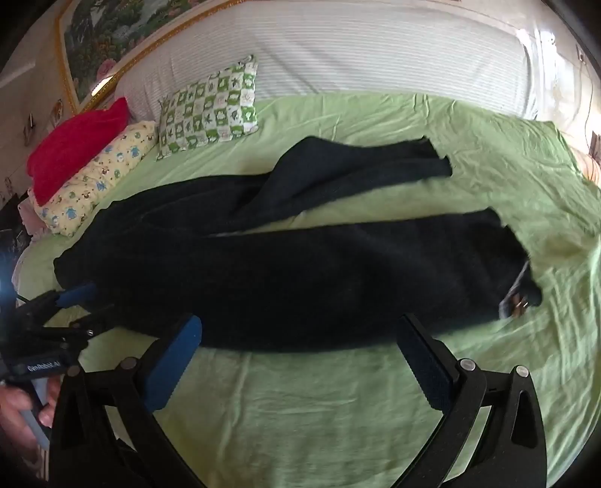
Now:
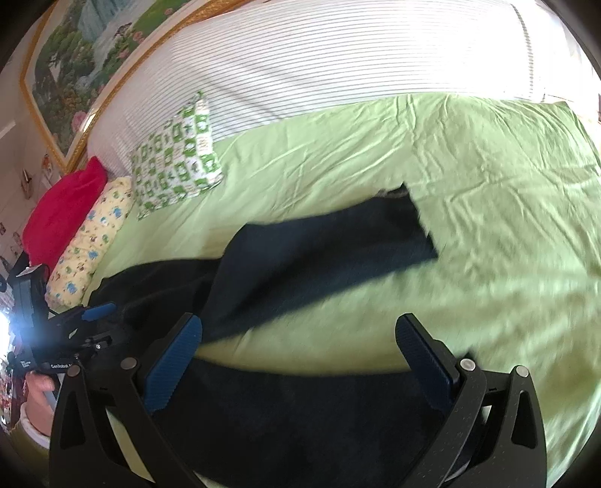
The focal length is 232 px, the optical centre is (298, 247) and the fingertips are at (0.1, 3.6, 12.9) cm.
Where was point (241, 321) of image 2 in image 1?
[297, 203]
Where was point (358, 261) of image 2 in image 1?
[396, 166]
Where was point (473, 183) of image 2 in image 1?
[471, 148]
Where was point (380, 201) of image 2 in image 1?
[407, 144]
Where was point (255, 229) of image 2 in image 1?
[316, 141]
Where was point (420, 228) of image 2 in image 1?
[438, 154]
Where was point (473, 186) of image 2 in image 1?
[471, 149]
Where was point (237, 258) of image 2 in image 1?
[297, 160]
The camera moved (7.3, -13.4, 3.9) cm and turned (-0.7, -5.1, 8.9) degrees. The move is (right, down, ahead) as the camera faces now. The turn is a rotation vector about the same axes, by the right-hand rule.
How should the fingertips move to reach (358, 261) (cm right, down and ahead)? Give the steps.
Same point in image 1: (396, 166)
Lens distortion: too large to triangulate
Depth ≈ 20.0 cm
Right of the camera = (x - centre x) · depth / focal length = (358 - 298) · 20.0 / 232 = 5.2 cm
Down from the camera = (y - centre y) · depth / focal length = (261 - 247) · 20.0 / 232 = 1.2 cm
Offset = (right, down, depth) - fingertips = (5.2, 1.2, 20.0) - (0.1, 3.6, 12.9) = (5.1, -2.4, 7.1) cm
Between the fingers? no
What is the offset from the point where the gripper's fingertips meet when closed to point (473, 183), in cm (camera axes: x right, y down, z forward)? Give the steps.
Same point in image 1: (471, 148)
Lens distortion: too large to triangulate
Depth ≈ 20.8 cm
Right of the camera ≈ 20.7 cm
Down from the camera ≈ -7.7 cm
Offset = (right, down, depth) - fingertips = (20.7, -7.7, 20.8) - (0.1, 3.6, 12.9) = (20.6, -11.3, 7.9) cm
Between the fingers? no
